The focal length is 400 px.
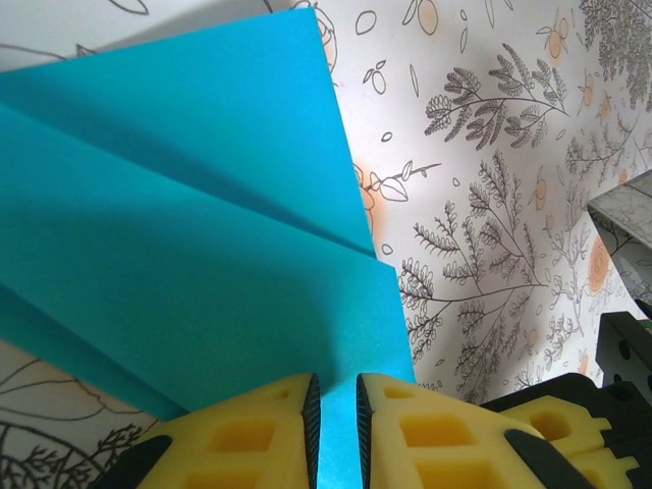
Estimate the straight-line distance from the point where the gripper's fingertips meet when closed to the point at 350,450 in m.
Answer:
0.024

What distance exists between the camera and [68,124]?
5.8 centimetres

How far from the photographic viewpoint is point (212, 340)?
76 millimetres

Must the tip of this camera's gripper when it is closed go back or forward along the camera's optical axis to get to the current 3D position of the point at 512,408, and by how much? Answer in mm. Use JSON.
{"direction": "forward", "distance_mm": 34}

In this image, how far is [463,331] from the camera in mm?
142

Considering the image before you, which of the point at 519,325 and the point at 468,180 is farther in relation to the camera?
the point at 519,325

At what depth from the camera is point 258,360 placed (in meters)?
0.083

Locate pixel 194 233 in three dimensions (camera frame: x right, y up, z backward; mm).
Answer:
(-24, 2, -71)

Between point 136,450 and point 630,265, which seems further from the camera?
point 630,265

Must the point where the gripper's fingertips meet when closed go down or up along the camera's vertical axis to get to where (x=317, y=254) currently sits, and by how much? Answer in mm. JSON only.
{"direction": "up", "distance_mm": 32}

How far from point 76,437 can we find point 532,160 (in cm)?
17.3

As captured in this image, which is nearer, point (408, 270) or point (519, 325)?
point (408, 270)

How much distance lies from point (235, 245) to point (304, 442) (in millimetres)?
38

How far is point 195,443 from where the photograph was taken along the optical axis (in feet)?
0.204

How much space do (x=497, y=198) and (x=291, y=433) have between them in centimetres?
11.8

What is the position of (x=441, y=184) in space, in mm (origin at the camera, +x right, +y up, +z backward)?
(35, 19, -123)

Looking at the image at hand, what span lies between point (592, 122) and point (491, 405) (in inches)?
6.36

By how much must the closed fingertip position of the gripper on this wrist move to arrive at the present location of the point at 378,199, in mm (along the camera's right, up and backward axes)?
(11, 46, -11)

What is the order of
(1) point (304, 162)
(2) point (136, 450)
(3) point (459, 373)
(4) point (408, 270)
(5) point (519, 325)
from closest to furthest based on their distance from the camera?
(2) point (136, 450)
(1) point (304, 162)
(4) point (408, 270)
(3) point (459, 373)
(5) point (519, 325)

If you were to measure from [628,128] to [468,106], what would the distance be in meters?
0.192

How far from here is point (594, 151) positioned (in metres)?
0.214

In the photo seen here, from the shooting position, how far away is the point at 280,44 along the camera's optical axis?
77 millimetres

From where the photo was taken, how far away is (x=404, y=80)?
0.348ft

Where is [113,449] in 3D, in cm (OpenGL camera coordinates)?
(-3.8, -3.6, -6.8)

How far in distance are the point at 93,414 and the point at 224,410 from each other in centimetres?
2.1

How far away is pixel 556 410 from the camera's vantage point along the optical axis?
0.119 metres

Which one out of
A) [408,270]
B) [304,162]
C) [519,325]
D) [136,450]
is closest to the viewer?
[136,450]
